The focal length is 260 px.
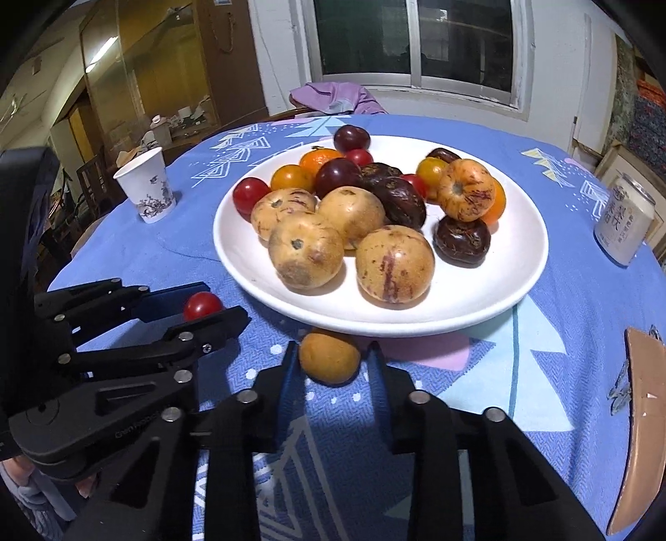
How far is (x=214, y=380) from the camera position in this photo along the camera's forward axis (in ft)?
0.425

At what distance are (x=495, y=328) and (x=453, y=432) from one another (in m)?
0.097

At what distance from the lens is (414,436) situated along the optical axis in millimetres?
66

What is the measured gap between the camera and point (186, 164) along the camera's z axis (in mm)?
398

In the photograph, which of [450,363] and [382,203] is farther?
[382,203]

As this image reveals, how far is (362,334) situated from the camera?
103 millimetres

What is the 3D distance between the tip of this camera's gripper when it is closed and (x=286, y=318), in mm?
42

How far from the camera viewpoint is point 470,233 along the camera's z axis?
0.473 ft

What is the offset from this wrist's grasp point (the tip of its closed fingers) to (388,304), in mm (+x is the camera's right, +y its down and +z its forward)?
(28, -25, 9)

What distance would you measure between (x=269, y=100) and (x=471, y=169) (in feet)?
4.787

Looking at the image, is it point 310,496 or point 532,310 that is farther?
point 532,310

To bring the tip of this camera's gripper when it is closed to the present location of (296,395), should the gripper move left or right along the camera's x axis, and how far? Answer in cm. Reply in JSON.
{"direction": "left", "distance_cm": 2.1}

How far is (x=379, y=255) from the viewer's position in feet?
0.406

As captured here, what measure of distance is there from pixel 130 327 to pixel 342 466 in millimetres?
185

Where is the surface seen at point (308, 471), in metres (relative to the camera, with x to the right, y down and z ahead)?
(-0.012, 0.087, 0.096)

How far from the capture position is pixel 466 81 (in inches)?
33.87

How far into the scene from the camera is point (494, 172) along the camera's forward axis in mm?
196

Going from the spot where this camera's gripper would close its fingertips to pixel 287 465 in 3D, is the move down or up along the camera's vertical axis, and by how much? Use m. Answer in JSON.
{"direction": "down", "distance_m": 0.049}

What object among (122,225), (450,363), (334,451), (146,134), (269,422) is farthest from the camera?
(146,134)

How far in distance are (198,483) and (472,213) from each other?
21.7 cm

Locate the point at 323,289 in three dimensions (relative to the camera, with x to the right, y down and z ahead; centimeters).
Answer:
(-0.6, 0.3, 15.2)

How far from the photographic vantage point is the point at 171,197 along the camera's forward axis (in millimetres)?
274

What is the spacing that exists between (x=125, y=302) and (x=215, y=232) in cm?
7.6

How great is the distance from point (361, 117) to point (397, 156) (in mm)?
243

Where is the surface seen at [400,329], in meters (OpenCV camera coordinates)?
(0.026, 0.018, 0.098)

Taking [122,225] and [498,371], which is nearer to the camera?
[498,371]

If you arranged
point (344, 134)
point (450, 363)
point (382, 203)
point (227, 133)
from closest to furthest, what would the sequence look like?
point (450, 363)
point (382, 203)
point (344, 134)
point (227, 133)
